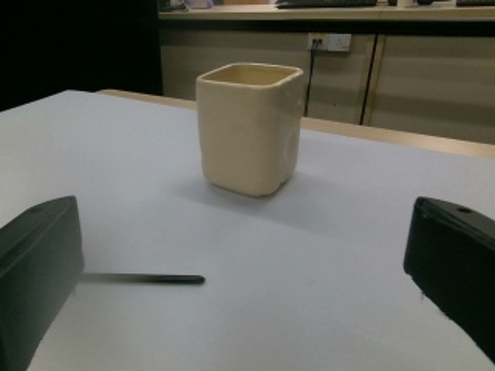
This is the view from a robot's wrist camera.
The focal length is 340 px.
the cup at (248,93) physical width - 97 millimeters
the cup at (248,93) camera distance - 271 millimeters
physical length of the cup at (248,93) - 136 millimeters
